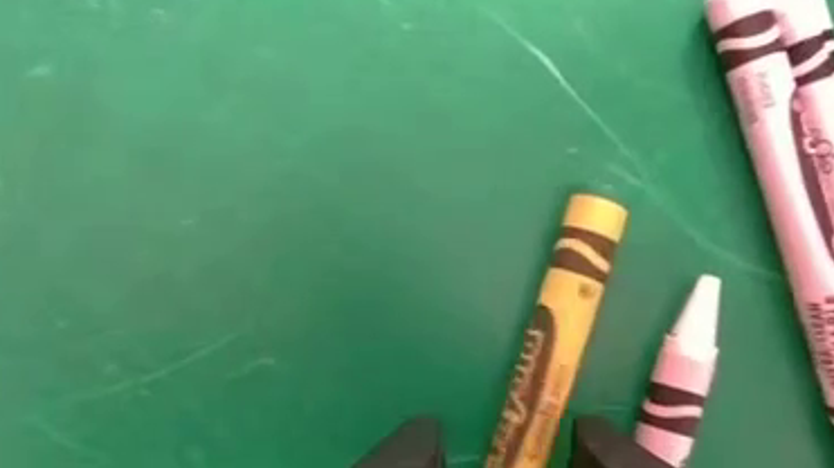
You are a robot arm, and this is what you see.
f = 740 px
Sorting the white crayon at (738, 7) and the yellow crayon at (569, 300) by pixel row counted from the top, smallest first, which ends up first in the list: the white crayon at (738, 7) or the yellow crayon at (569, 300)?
The white crayon

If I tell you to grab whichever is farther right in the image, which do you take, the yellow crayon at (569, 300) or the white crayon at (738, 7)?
The white crayon

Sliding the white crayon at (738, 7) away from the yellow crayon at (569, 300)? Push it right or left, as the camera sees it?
Right

